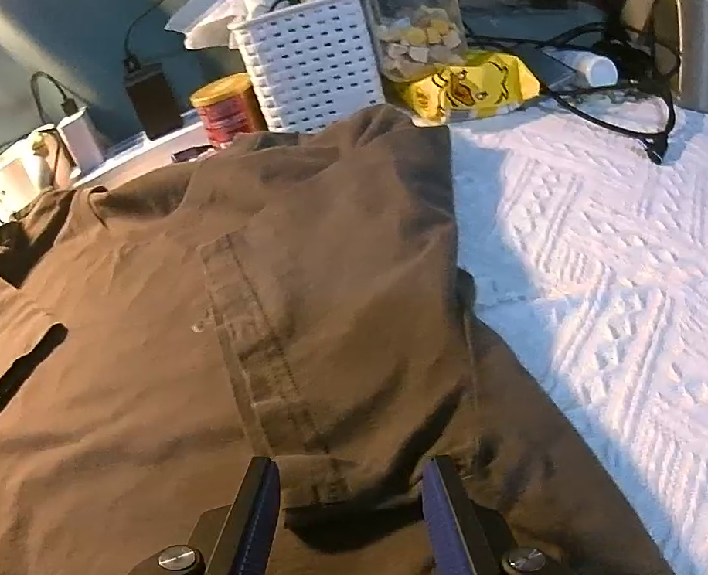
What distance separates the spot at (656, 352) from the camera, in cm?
16.4 centimeters
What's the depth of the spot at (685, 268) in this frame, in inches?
7.5 inches
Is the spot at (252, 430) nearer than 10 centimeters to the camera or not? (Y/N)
N
